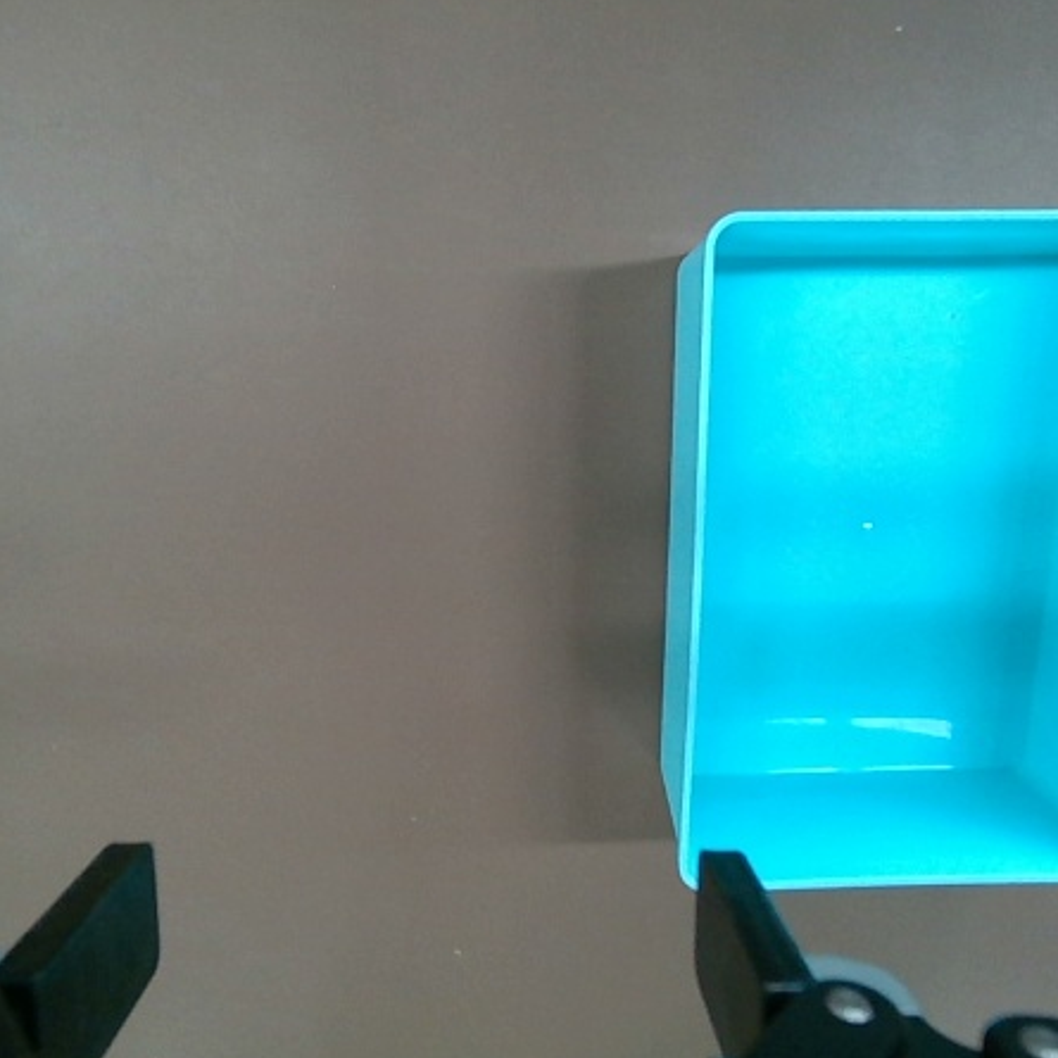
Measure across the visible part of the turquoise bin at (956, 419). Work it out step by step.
Actual size ≈ 31.3 cm
Edge pixels: (943, 879), (966, 212)
Apparent size = √((966 - 943)² + (879 - 212)²) = 667 px
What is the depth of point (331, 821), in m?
0.56
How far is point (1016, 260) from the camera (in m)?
0.48
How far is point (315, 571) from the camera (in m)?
0.52
